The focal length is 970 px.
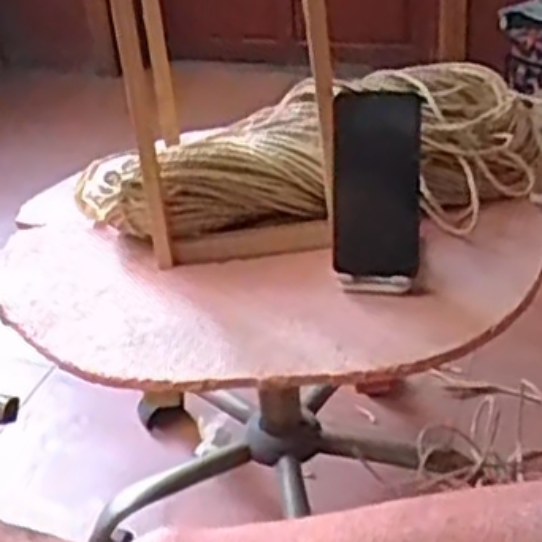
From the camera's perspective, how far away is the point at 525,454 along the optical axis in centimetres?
125.0

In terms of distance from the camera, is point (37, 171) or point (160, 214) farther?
point (37, 171)

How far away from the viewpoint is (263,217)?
943 millimetres

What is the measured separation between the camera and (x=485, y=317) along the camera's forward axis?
33.16 inches

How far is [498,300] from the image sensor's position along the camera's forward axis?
866mm

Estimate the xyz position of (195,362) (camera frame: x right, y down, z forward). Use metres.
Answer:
(-0.062, 0.074, 0.799)

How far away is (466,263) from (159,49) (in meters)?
0.373

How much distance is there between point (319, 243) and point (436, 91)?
0.199 m

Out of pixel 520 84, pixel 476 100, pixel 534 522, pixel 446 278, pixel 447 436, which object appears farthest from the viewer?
pixel 520 84

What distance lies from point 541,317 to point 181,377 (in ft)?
2.775

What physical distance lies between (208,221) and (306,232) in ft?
0.315

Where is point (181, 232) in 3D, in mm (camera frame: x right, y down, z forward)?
(-86, -37, 928)

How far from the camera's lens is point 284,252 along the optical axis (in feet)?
3.089

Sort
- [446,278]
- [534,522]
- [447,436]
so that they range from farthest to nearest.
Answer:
[447,436] > [446,278] > [534,522]

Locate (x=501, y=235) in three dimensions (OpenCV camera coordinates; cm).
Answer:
(21.4, -3.4, 92.1)

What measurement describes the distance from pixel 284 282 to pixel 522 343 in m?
0.636

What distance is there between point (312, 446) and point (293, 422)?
3.4cm

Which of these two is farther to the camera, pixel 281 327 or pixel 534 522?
pixel 281 327

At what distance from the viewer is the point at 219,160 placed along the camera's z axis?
0.923m

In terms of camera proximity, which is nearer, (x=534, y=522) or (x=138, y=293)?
(x=534, y=522)

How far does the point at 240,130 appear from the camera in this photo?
1005 mm

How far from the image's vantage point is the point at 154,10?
37.49 inches

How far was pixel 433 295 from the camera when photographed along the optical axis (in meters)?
0.861
